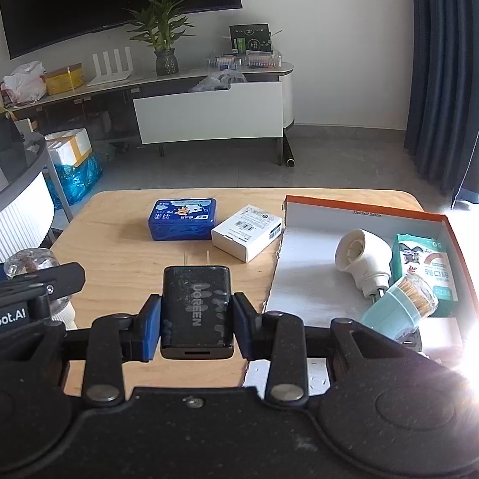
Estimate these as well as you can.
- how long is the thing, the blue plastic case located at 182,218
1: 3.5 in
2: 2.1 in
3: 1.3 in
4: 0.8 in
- 1
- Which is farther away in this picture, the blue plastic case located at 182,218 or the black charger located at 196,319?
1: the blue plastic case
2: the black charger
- 1
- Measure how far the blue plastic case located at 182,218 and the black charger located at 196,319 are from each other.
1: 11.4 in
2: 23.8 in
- 1
